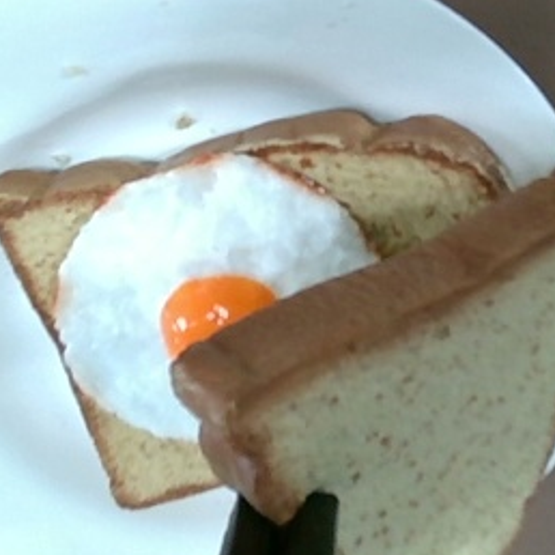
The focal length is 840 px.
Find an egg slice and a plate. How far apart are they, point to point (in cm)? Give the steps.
Egg slice: at (218, 237), depth ≈ 21.2 cm
Plate: at (151, 46), depth ≈ 20.9 cm
Gap in the image plane ≈ 5.1 cm
Depth gap = 21.2 − 20.9 = 0.3 cm
Straight-line distance = √(gap in the image plane² + depth gap²) = √(5.1² + 0.3²) = 5.1 cm
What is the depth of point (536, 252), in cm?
19.4
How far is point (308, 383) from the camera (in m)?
0.167
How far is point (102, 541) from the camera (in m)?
0.262
